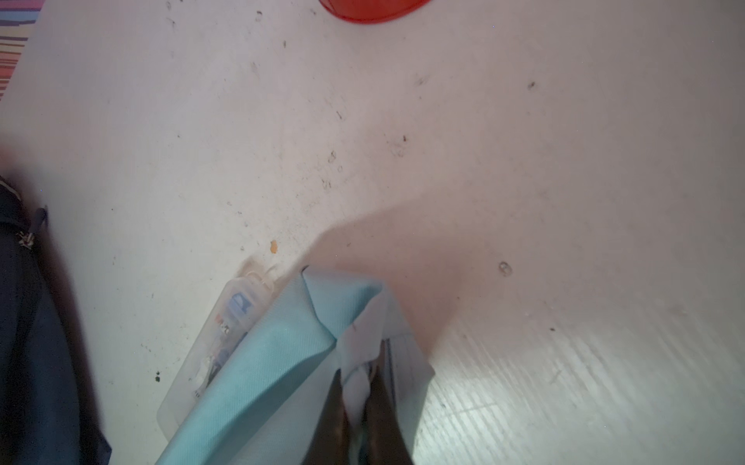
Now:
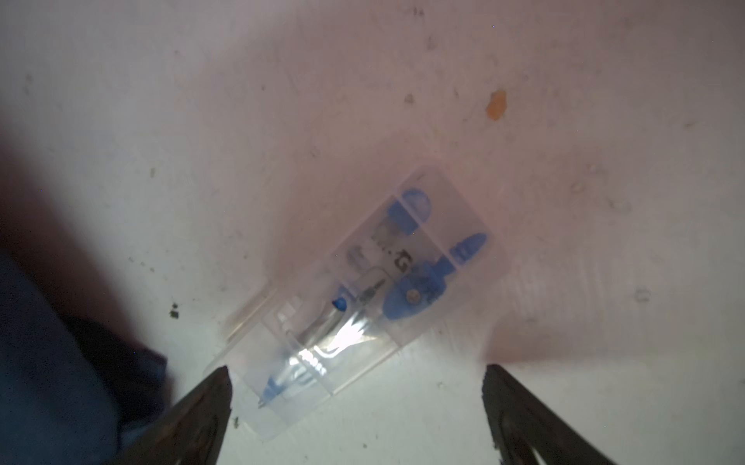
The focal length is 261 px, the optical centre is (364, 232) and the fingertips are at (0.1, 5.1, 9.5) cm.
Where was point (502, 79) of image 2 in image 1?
[273, 235]
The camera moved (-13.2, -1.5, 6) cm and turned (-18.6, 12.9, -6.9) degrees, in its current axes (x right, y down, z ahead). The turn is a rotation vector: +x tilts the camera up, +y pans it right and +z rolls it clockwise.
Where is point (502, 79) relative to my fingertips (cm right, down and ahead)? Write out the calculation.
Same point in image 1: (273, 235)
Lens distortion: small
Corrected for the turn = (273, 235) rotated by (18.6, -12.9, 6.9) degrees = (197, 125)
Disparity in x = 197 - 502 = -305 px
Pixels from centre = 197 - 364 = -167 px
Depth = (focal length × move right - pixels from centre × move ahead) / disparity = (261 × (-13.2) - (-167) × 6) / (-305) = (-3445.2 - (-1002)) / (-305) = -2443.2 / (-305) = 8.0 cm
Right of the camera ≈ 4.3 cm
Down from the camera ≈ -4.4 cm
Offset = (right, down, depth) - fingertips = (4.3, -4.4, 8.0) - (0.1, 5.1, 9.5) = (4.2, -9.5, -1.5) cm
Would the fingertips close on that exact spot? no
